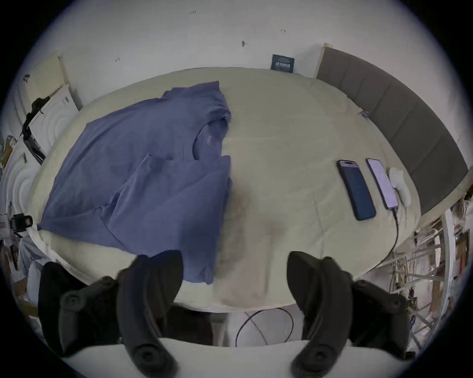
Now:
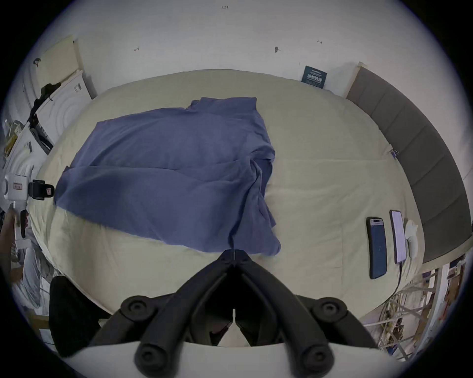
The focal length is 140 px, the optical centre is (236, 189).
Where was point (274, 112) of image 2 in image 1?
[236, 90]
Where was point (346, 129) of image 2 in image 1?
[309, 97]
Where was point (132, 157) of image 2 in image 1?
[116, 138]
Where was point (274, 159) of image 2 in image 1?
[231, 120]
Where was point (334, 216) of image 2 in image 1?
[296, 156]
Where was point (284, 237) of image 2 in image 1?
[241, 172]
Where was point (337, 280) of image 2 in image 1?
[313, 216]
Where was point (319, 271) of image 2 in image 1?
[286, 203]
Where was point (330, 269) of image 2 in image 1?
[300, 202]
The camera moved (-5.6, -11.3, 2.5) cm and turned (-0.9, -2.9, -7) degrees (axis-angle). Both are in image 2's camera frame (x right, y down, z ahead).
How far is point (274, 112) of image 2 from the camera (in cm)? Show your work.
Match in image 1: (236, 90)
Lens distortion: too large to triangulate
Depth ≈ 39.4 cm
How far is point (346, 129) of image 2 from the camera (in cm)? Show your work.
Match in image 1: (309, 97)
Lens distortion: too large to triangulate
Depth ≈ 39.5 cm
